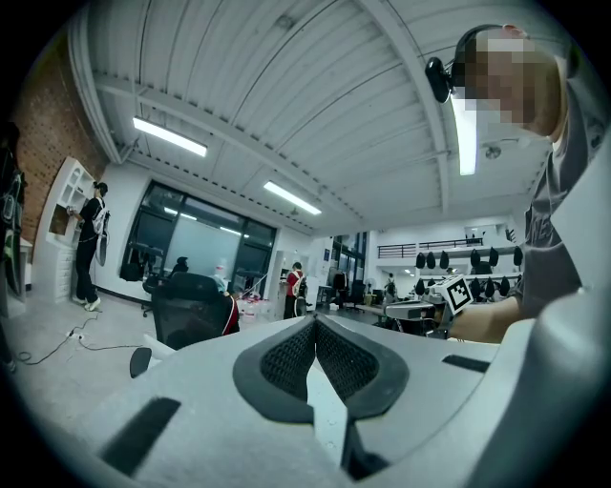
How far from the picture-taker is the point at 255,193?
10.416 feet

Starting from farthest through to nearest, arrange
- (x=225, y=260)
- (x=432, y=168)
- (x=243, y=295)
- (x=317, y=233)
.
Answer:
(x=317, y=233)
(x=243, y=295)
(x=225, y=260)
(x=432, y=168)

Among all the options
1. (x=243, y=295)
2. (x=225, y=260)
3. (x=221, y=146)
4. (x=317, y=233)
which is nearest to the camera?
(x=221, y=146)

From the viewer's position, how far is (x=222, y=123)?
1.370 meters

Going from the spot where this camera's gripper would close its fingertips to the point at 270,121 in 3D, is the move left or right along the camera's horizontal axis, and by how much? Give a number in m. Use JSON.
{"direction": "left", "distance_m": 0.489}

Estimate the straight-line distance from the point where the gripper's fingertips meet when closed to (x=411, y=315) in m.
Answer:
0.273

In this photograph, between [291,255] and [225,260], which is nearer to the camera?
[225,260]

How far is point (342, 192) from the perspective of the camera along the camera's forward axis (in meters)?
2.689

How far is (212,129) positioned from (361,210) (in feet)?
10.345

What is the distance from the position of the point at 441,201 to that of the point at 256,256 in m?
4.551

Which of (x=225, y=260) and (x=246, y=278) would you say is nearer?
(x=225, y=260)

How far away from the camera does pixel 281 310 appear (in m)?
3.430

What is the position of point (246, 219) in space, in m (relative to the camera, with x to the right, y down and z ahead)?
(-1.778, -0.693, 3.856)

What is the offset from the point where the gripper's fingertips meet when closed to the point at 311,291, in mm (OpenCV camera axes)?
(48, 1388, 4182)

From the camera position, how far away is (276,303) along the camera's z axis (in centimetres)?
339.3

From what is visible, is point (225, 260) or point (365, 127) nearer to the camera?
point (365, 127)

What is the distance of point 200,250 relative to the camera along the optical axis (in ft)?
9.761

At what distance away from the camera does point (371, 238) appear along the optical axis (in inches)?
209.53

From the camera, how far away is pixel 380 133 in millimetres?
1368

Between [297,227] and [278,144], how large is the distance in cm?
291.8

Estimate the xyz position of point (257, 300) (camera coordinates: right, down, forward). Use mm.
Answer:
(-1291, 1395, 3304)

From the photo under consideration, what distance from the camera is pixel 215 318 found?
0.834 m

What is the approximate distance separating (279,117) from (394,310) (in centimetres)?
205.7

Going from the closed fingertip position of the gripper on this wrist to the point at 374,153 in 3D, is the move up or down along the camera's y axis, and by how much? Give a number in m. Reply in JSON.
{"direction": "up", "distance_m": 1.285}

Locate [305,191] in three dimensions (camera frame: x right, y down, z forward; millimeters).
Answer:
(-100, -1097, 2870)

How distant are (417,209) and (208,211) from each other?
491.5 centimetres

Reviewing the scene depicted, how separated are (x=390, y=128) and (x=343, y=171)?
982 mm
